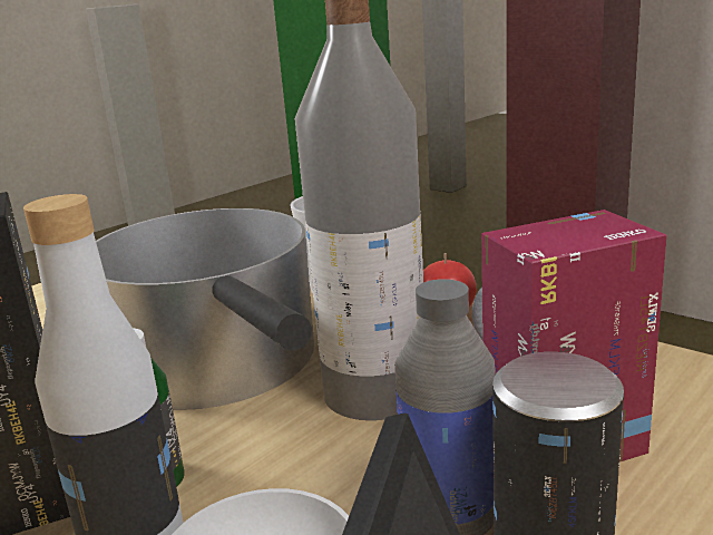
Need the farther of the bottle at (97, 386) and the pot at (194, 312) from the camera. The pot.
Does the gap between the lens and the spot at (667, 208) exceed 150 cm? Yes.
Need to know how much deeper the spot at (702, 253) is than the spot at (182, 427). 153.8 cm.
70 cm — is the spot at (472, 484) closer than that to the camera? Yes.
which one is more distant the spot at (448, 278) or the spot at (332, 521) The spot at (448, 278).
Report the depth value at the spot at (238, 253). 76.6 cm.
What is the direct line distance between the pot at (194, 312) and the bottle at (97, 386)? 20.9 cm.
